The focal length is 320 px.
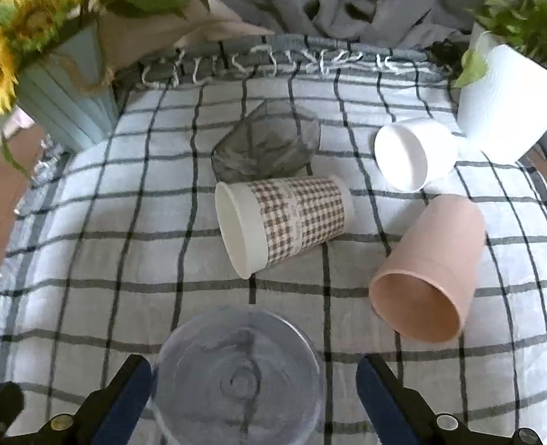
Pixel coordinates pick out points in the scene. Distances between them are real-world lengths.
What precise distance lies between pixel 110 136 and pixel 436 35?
51.6 cm

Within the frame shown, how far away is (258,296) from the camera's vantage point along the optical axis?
242 mm

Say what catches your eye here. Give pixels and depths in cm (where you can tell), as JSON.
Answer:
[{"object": "checked cloth", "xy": [125, 249], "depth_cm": 27.1}, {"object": "clear cup", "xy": [241, 391]}]

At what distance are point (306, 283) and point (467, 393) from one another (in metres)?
0.163

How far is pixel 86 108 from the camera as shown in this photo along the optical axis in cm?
32.3

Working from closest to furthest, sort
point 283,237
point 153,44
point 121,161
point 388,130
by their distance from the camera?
point 283,237, point 388,130, point 121,161, point 153,44

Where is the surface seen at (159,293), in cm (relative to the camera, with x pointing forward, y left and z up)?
(24.6, 9.5, -5.8)

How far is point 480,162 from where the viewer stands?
32.4cm

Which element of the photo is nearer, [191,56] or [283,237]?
[283,237]

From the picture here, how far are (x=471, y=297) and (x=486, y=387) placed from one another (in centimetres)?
9.2

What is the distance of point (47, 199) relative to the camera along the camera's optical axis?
321 millimetres

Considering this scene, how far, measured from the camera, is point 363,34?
39.6 centimetres

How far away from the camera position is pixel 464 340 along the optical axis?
0.211 m

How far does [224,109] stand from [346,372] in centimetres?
33.0

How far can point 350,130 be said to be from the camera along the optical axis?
0.350m

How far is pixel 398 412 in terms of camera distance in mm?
72

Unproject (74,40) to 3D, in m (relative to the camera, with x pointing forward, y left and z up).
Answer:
(0.245, 0.203, 0.207)
